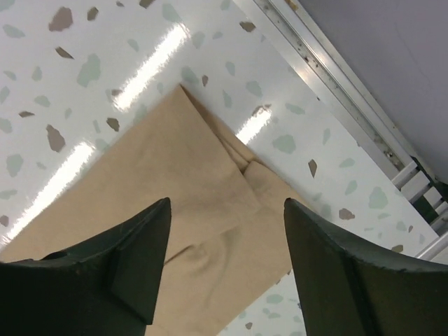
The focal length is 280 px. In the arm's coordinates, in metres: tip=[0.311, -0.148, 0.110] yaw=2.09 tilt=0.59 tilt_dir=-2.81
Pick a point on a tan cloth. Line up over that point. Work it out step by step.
Tan cloth: pixel (227, 255)
Where the gripper would land: (214, 158)
Error right in the image ≈ 0.012 m
Error up in the image ≈ -0.104 m
Image right, in the arm's axes = (cos(yaw), sin(yaw)) = (cos(2.09), sin(2.09)) = (-0.496, 0.868)
Image up, in the arm's axes = (-sin(yaw), cos(yaw)) = (-0.868, -0.496)
Move = error right × image right + error up × image up = 0.012 × (-0.496, 0.868) + (-0.104) × (-0.868, -0.496) = (0.084, 0.062) m
Target = tip + move = (0.311, -0.148) + (0.084, 0.062) = (0.395, -0.086) m
Length of the move = √(0.084² + 0.062²) = 0.104 m
Lined up to begin with (within 0.02 m)? 0.104 ≥ 0.02, so no
